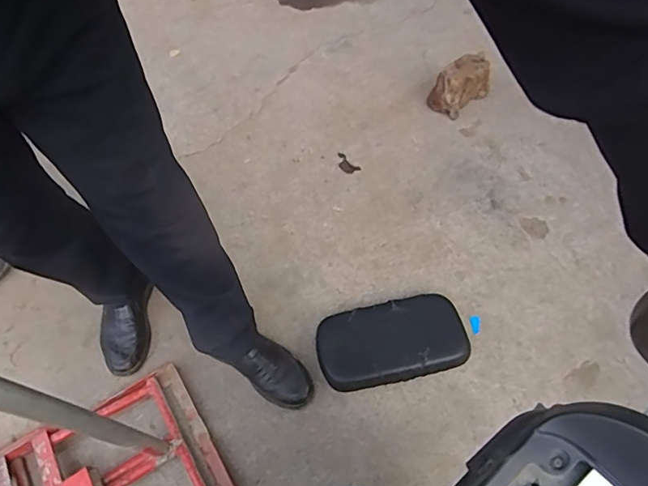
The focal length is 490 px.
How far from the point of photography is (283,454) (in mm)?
927

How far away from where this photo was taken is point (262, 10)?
1.634m

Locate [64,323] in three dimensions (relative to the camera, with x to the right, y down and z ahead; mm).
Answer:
(-592, 184, 1101)

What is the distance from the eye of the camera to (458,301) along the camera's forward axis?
42.40 inches

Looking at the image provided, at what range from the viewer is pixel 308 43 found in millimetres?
1515

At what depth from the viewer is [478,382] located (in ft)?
3.225

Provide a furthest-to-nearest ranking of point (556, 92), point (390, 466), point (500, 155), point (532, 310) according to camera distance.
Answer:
point (500, 155), point (532, 310), point (390, 466), point (556, 92)

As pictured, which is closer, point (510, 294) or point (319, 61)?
point (510, 294)

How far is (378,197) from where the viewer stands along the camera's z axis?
48.23 inches

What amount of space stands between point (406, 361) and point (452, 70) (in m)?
0.764

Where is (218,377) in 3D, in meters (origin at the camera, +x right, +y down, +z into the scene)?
(-0.219, 0.278, 1.008)

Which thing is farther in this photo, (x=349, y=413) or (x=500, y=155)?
(x=500, y=155)

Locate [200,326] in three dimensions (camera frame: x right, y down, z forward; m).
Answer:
(-0.236, 0.160, 0.928)

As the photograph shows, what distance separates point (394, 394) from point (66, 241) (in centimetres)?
66.3

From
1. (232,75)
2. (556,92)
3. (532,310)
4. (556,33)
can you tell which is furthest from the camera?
(232,75)

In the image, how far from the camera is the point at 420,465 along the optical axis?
2.968 ft

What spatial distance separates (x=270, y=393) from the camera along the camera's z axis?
3.091 ft

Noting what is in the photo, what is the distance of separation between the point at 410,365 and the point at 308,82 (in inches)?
34.81

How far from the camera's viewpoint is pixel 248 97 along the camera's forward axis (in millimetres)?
1416

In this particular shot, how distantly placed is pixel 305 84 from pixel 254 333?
797mm

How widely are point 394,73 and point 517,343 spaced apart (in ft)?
2.751

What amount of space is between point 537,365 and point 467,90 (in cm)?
70.7
